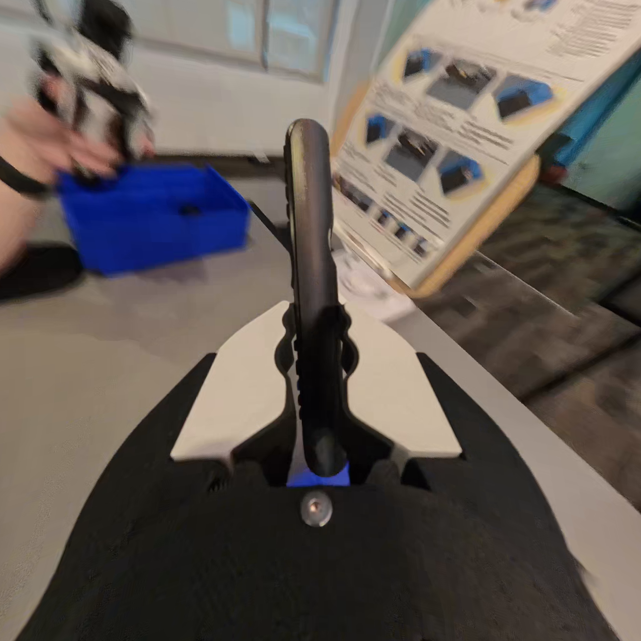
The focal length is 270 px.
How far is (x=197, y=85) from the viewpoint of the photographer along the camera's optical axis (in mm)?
2320

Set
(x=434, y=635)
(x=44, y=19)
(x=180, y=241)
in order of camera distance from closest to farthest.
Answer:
(x=434, y=635)
(x=180, y=241)
(x=44, y=19)

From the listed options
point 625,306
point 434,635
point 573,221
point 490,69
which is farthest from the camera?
point 573,221

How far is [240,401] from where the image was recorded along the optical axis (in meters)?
0.076

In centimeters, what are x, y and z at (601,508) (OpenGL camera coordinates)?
(40.6, -27.2, -38.9)

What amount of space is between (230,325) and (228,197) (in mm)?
316

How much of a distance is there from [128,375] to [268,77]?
3.263 meters

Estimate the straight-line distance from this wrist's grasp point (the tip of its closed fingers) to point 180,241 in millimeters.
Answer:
465

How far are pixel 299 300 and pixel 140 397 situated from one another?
33.6 centimetres

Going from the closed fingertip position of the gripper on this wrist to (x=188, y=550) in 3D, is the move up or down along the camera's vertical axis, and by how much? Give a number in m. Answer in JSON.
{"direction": "down", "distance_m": 0.045}

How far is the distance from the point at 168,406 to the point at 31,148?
418mm

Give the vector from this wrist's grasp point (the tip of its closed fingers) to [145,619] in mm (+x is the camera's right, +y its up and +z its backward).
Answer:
(-24, -49, 107)

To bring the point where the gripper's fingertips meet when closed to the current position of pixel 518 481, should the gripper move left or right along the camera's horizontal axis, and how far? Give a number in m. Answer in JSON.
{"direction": "right", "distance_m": 0.044}

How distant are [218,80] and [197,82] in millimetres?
195

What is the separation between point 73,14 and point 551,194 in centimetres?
651.5

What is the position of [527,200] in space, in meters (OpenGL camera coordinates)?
(3.203, 1.856, -4.159)

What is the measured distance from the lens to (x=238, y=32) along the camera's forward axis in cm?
228.6

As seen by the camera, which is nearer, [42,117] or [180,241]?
[42,117]

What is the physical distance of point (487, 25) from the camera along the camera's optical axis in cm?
34.6

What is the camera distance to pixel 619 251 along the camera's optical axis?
3.503 m

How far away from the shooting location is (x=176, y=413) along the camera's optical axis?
0.073 metres

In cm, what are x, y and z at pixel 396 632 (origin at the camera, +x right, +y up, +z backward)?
(1.0, -4.3, -3.7)

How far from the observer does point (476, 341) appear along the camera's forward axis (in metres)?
1.680

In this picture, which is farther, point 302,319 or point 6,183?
point 6,183

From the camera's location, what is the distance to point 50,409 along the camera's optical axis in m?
0.320

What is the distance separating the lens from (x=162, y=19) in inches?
78.89
